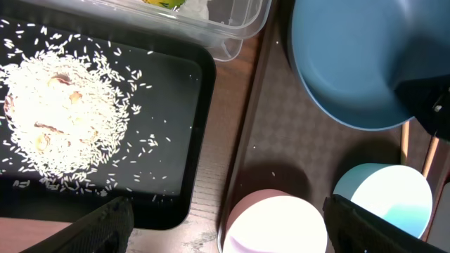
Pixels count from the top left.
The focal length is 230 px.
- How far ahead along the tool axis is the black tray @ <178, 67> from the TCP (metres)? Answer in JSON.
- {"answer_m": 0.181}
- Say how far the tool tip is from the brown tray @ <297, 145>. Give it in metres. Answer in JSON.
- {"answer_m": 0.212}
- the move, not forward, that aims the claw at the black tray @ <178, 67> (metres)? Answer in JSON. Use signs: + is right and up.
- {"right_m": -0.052, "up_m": 0.021}
